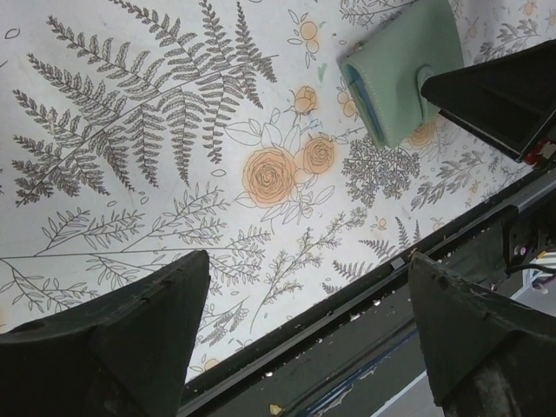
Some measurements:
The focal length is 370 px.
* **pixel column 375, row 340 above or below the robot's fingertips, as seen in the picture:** below
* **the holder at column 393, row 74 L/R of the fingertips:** right
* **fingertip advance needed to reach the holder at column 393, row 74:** 166 mm
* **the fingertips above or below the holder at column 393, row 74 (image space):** below
